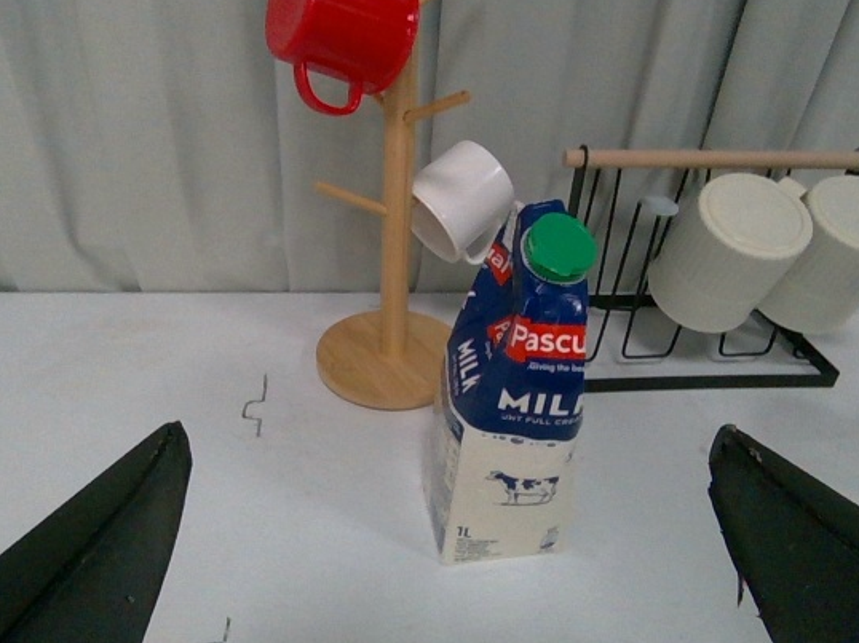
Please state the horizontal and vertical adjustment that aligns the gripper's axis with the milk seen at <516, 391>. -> 5.4 cm to the right, then 11.5 cm down
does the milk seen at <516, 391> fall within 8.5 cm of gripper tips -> no
